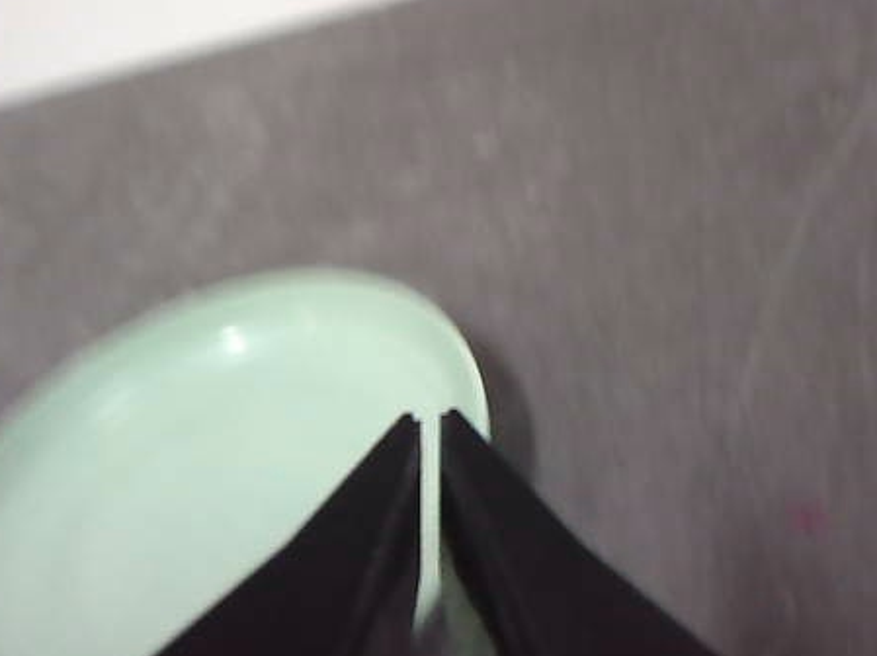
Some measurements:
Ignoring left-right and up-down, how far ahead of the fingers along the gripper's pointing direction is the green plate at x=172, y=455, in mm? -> 175 mm
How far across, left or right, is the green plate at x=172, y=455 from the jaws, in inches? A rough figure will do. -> left by 4 in
